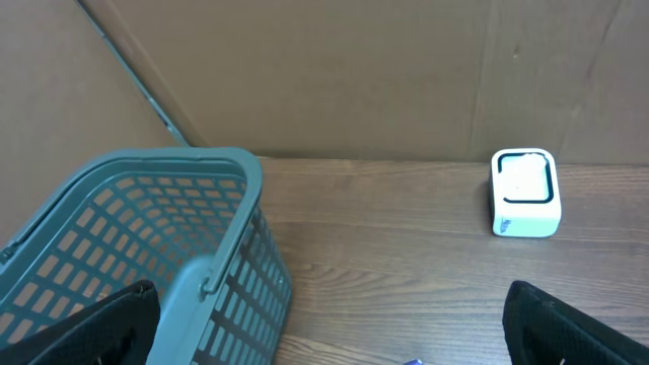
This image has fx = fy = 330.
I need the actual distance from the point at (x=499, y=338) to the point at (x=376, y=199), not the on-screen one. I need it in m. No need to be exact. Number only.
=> 0.56
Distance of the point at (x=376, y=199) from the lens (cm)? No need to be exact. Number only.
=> 65
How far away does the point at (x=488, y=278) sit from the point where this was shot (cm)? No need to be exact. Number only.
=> 50
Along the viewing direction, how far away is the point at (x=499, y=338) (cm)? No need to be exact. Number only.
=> 9
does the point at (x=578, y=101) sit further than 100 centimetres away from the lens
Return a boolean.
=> false
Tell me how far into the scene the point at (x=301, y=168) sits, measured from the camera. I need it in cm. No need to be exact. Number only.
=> 75
